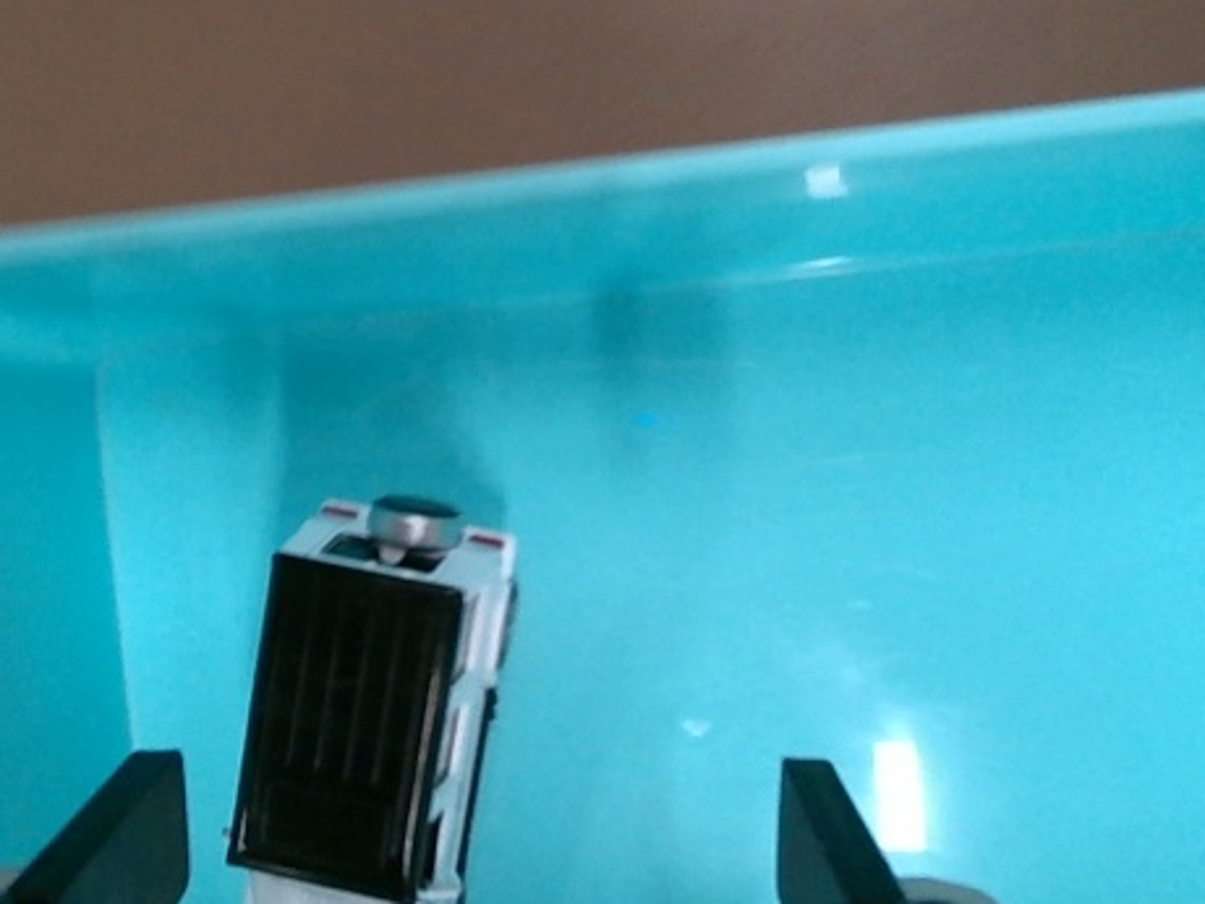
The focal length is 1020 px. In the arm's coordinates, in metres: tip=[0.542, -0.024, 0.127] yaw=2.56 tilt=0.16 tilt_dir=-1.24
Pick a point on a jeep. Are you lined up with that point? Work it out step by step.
Jeep: pixel (356, 751)
Where the gripper would land: (547, 661)
Gap right in the image ≈ -0.029 m
Gap up in the image ≈ -0.002 m
Image right, in the arm's axes = (cos(yaw), sin(yaw)) = (cos(2.56), sin(2.56)) = (-0.836, 0.549)
Image up, in the arm's axes = (-sin(yaw), cos(yaw)) = (-0.549, -0.836)
Move = gap right × image right + gap up × image up = -0.029 × (-0.836, 0.549) + (-0.002) × (-0.549, -0.836) = (0.025, -0.014) m
New position = tip + move = (0.542, -0.024) + (0.025, -0.014) = (0.567, -0.038) m
Length of the move = √(0.025² + (-0.014)²) = 0.029 m
Lined up (within 0.02 m)? 0.029 ≥ 0.02, so no
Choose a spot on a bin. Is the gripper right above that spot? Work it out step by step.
Bin: pixel (971, 280)
Where the gripper would land: (547, 661)
Gap right in the image ≈ 0.095 m
Gap up in the image ≈ 0.086 m
Image right, in the arm's axes = (cos(yaw), sin(yaw)) = (cos(2.56), sin(2.56)) = (-0.836, 0.549)
Image up, in the arm's axes = (-sin(yaw), cos(yaw)) = (-0.549, -0.836)
Move = gap right × image right + gap up × image up = 0.095 × (-0.836, 0.549) + 0.086 × (-0.549, -0.836) = (-0.127, -0.020) m
New position = tip + move = (0.542, -0.024) + (-0.127, -0.020) = (0.415, -0.044) m
Length of the move = √((-0.127)² + (-0.020)²) = 0.129 m
Lined up (within 0.02 m)? 0.129 ≥ 0.02, so no
